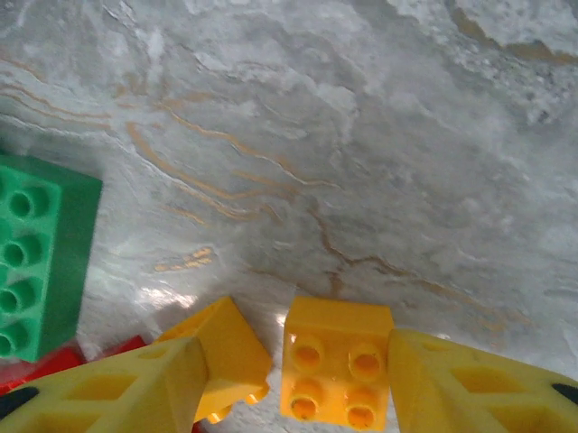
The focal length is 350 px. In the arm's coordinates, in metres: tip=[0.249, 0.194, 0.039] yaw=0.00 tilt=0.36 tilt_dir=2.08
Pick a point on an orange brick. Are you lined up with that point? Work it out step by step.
Orange brick: pixel (336, 373)
Where the gripper would land: (298, 337)
Error right in the picture ~ 0.011 m
Error up in the picture ~ -0.011 m
Picture right, in the arm's axes = (cos(yaw), sin(yaw)) = (cos(0.00), sin(0.00)) = (1.000, 0.000)
Picture up, in the arm's axes = (-sin(yaw), cos(yaw)) = (0.000, 1.000)
Move = error right * picture right + error up * picture up = 0.011 * (1.000, 0.000) + (-0.011) * (0.000, 1.000) = (0.011, -0.011) m
Target = tip + move = (0.249, 0.194) + (0.011, -0.011) = (0.260, 0.183) m
Length of the move = sqrt(0.011**2 + (-0.011)**2) = 0.016 m
Lined up (within 0.02 m)? 0.016 < 0.02, so yes
